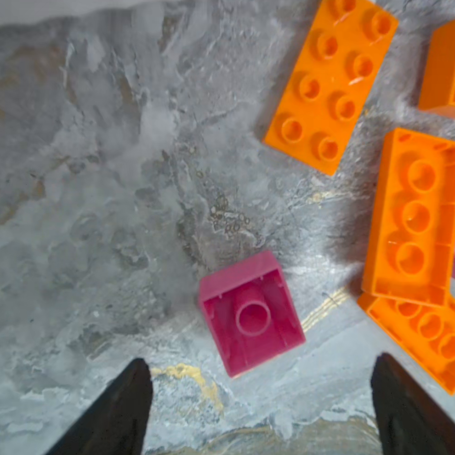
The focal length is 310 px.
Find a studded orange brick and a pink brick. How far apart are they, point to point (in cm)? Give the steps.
Studded orange brick: pixel (409, 263), depth: about 13.0 cm
Pink brick: pixel (247, 305), depth: about 12.1 cm
Gap across the image: about 6.9 cm
Depth gap = 13.0 - 12.1 = 0.9 cm
Total distance = sqrt(gap across the image^2 + depth gap^2) = sqrt(6.9^2 + 0.9^2) = 7.0 cm
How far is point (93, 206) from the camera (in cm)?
12.2
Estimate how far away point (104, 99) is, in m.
0.117
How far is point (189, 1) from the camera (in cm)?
11.8
